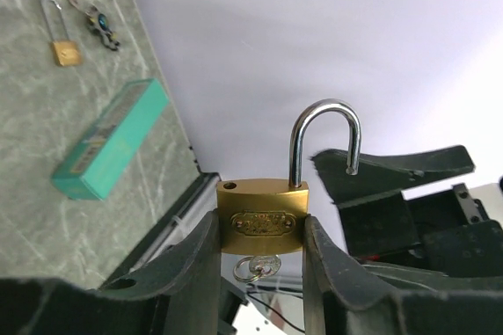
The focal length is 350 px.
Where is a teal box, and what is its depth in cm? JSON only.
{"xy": [91, 171], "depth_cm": 37.6}
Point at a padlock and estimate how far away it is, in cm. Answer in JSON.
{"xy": [65, 49], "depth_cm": 39.2}
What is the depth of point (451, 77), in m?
0.494
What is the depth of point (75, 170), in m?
0.376
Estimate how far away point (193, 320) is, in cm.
8.7
